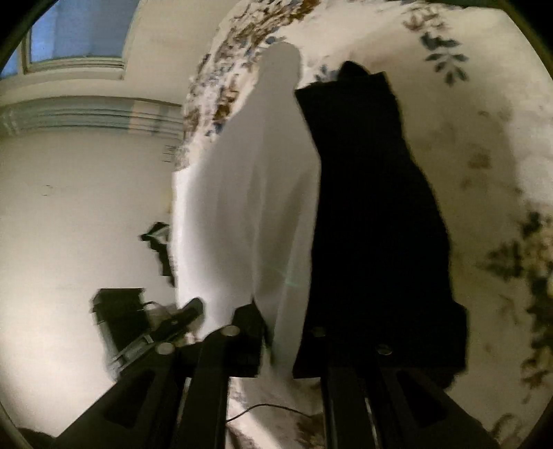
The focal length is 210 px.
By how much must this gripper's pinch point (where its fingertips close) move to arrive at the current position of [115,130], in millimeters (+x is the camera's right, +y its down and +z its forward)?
(-1337, -930, 1125)

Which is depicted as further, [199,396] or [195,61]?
[195,61]

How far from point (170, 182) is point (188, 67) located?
1080mm

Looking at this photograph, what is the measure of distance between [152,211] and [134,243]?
33.0 centimetres

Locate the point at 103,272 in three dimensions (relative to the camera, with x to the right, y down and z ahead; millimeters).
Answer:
(-1452, 311, 1358)

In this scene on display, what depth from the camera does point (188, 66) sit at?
99.2 centimetres

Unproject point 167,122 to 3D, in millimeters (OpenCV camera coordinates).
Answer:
(-873, -930, 1404)

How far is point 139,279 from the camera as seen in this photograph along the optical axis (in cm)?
156.8

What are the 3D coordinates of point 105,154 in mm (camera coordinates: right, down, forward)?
(-1535, -739, 1369)

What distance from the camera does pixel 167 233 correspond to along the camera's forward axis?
4.744 ft

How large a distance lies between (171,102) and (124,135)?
52.9cm

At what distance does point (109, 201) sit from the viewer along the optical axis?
1.43 metres

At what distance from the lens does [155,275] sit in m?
1.67

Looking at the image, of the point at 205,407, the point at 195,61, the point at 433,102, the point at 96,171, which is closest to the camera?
the point at 205,407

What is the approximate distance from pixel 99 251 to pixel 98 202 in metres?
0.43

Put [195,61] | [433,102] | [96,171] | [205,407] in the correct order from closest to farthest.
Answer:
[205,407]
[433,102]
[195,61]
[96,171]

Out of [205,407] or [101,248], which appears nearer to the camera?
[205,407]

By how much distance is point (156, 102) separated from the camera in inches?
49.95

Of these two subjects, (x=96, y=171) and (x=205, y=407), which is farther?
(x=96, y=171)

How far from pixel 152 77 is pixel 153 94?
0.19m

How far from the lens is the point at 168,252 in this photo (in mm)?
1462

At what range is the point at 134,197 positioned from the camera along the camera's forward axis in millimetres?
1579

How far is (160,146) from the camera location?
1712 millimetres

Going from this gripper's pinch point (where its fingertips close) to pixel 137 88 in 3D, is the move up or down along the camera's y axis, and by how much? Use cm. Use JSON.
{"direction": "up", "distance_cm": 113.8}

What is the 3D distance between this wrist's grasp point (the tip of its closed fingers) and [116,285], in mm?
1916

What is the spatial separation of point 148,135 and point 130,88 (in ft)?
1.73

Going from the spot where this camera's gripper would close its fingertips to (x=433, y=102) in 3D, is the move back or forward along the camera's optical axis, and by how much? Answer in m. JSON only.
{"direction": "back", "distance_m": 0.038}
